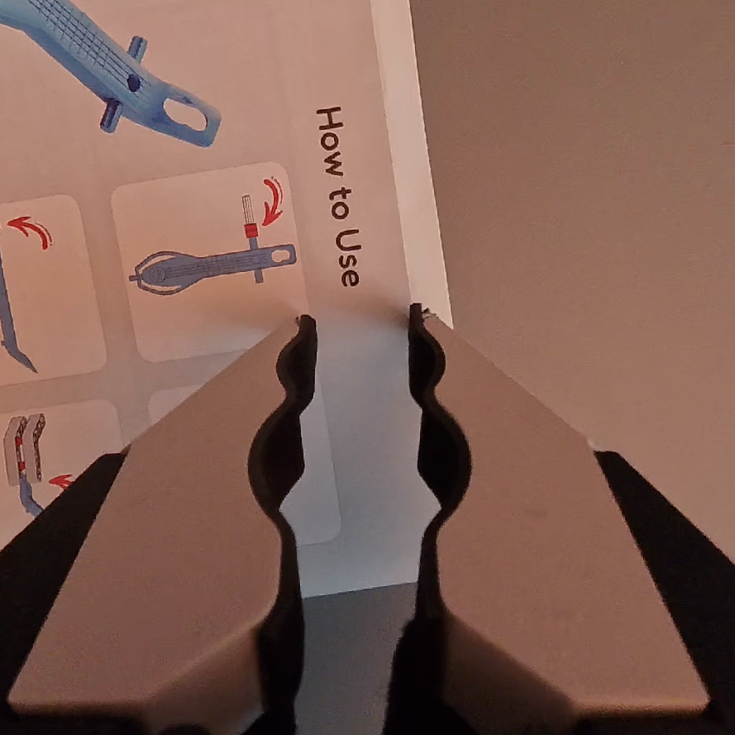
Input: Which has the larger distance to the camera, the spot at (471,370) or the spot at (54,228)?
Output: The spot at (54,228) is the more distant one.
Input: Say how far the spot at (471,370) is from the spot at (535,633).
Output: I'd say 5.1 cm.
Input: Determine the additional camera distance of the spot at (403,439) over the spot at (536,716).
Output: Around 9.6 cm, I think.
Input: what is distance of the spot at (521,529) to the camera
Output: It's roughly 8.1 cm from the lens.
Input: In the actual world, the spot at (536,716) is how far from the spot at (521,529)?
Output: Approximately 2.2 cm.
